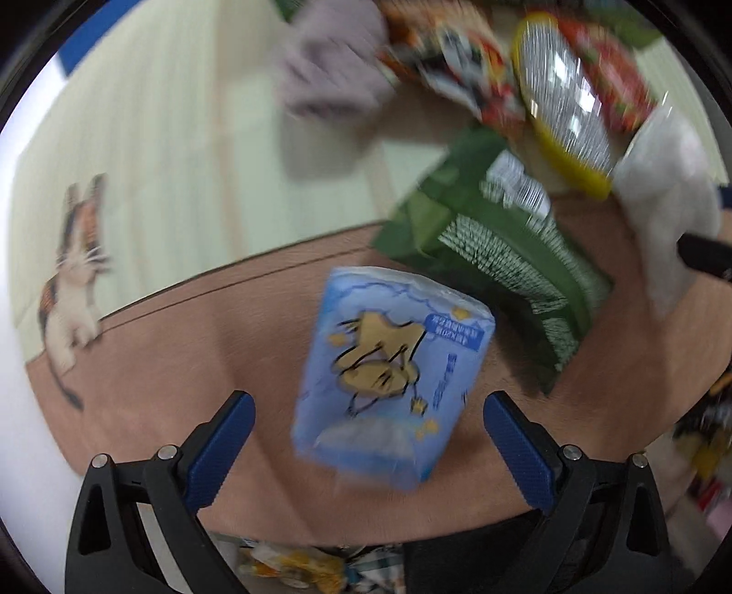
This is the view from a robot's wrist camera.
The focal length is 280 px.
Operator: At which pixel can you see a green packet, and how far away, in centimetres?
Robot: [499, 256], 8.0cm
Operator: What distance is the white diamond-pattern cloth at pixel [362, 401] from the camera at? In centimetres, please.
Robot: not visible
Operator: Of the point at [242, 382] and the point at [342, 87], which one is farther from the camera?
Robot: point at [242, 382]
